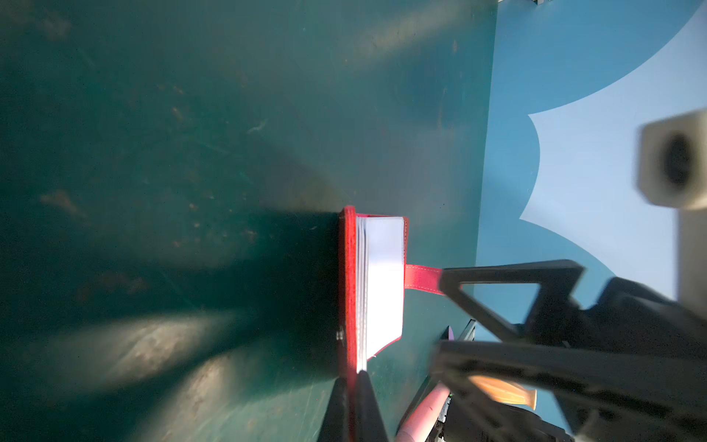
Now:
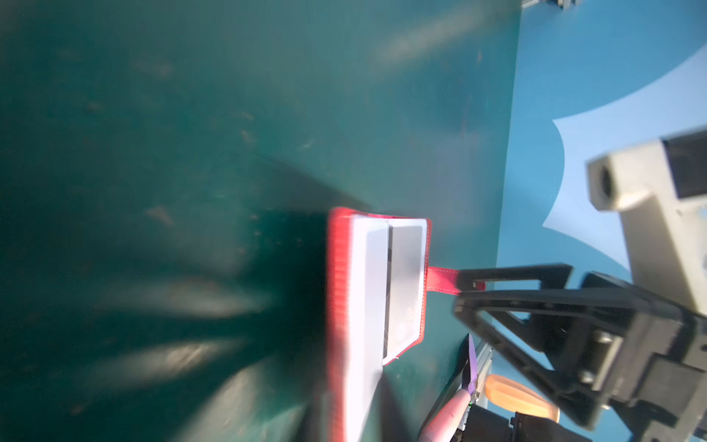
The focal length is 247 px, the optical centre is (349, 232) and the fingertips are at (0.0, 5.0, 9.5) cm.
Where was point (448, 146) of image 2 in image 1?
[423, 138]
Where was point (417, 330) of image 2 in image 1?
[398, 331]
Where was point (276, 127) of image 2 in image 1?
[217, 105]
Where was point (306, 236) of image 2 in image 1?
[259, 229]
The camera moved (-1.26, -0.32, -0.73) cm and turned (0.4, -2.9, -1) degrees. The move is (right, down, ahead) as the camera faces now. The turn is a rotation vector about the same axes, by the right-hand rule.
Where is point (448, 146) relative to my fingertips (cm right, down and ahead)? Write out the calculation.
Match in image 1: (423, 138)
Lens distortion: small
Without the rotation = (423, 138) rotated by (-0.4, 2.9, 1) degrees = (438, 140)
Parallax in x = 438 - 448 = -10 px
Pixels from centre = 438 - 349 = 89 px
Depth = (focal length * move right - pixels from centre * move ahead) / parallax = (247 * (-1.26) - 89 * (-0.73)) / (-10) = (-311.22 - (-64.97)) / (-10) = -246.25 / (-10) = 24.6 cm
Right of the camera ≈ 9.9 cm
Down from the camera ≈ -8.1 cm
Offset = (right, down, depth) - fingertips = (9.9, -8.1, 24.6) - (0.0, 5.0, 9.5) = (9.9, -13.1, 15.1) cm
Between the fingers? no
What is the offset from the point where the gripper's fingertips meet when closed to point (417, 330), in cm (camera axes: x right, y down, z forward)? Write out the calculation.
Match in image 1: (398, 331)
Lens distortion: small
Without the rotation = (398, 331) rotated by (-0.4, 2.9, 1) degrees = (410, 335)
Parallax in x = 410 - 417 = -7 px, too small to triangulate
Estimated depth ≈ 20.6 cm
Right of the camera ≈ 5.7 cm
Down from the camera ≈ 7.6 cm
Offset = (right, down, depth) - fingertips = (5.7, 7.6, 20.6) - (0.0, 5.0, 9.5) = (5.7, 2.6, 11.1) cm
Between the fingers? no
